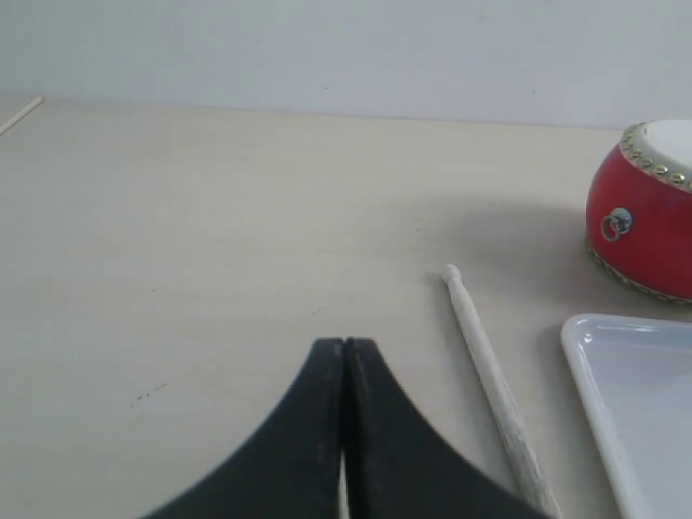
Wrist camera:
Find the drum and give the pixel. (649, 212)
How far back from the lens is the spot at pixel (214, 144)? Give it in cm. 60.5
